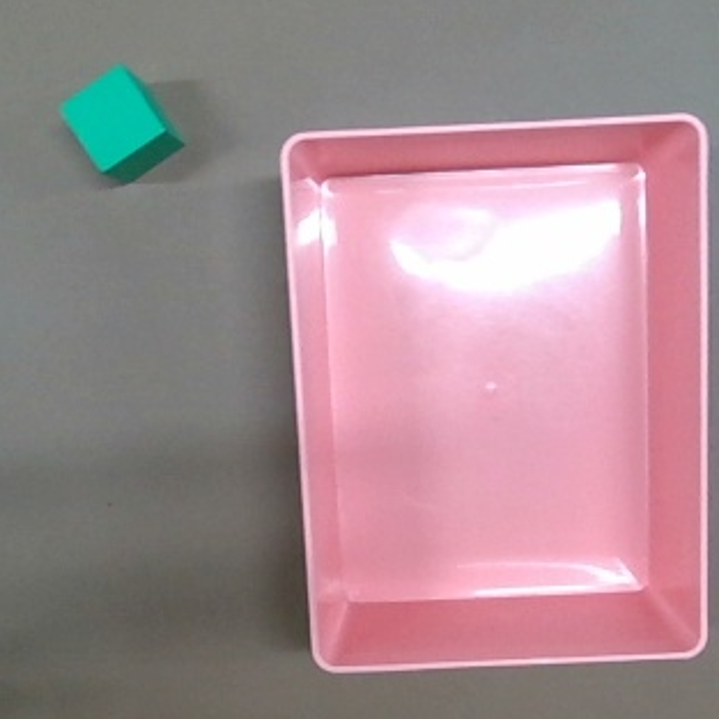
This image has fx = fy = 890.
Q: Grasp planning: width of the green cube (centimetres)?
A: 5.5
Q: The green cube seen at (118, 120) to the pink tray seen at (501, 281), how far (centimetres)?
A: 26.7
